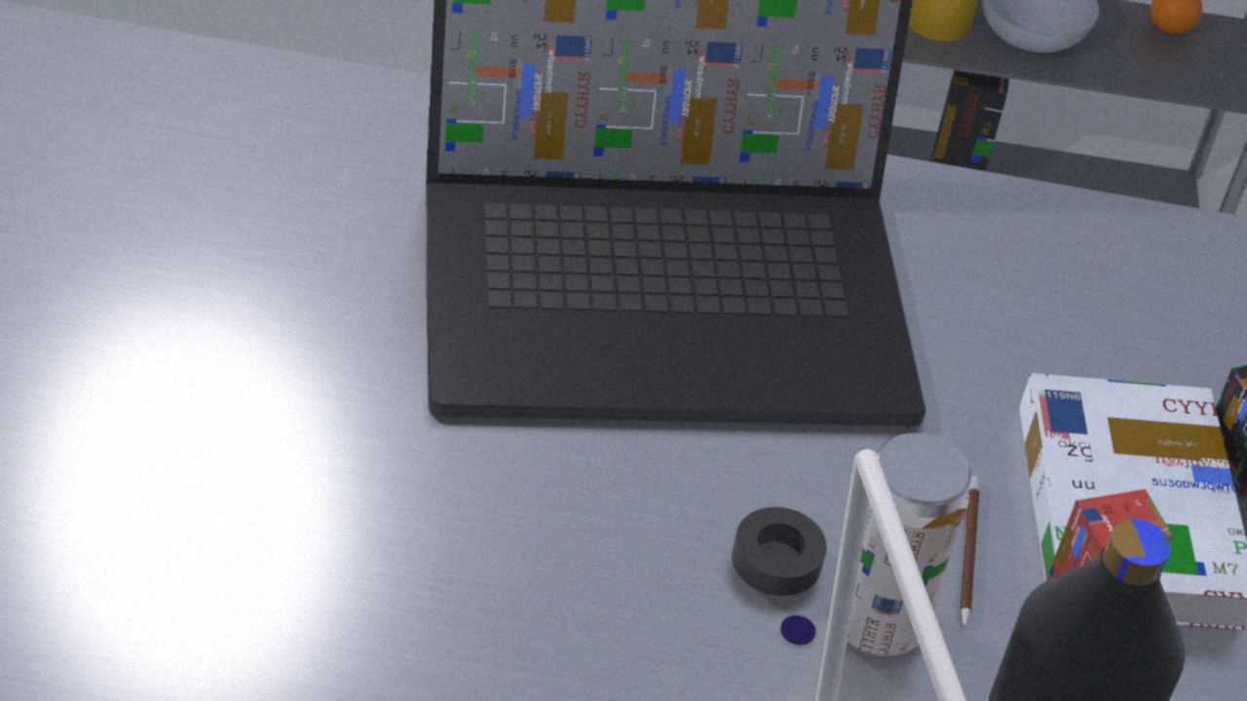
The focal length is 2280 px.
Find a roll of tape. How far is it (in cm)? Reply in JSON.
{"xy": [772, 569], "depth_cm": 147.7}
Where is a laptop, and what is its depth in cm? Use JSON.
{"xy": [664, 212], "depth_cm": 172.2}
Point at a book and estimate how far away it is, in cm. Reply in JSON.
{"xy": [1155, 456], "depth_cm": 156.6}
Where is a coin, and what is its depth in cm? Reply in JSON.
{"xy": [798, 630], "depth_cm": 146.5}
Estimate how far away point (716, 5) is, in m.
1.663
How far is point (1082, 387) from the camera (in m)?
1.606
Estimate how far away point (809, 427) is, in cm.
159.6
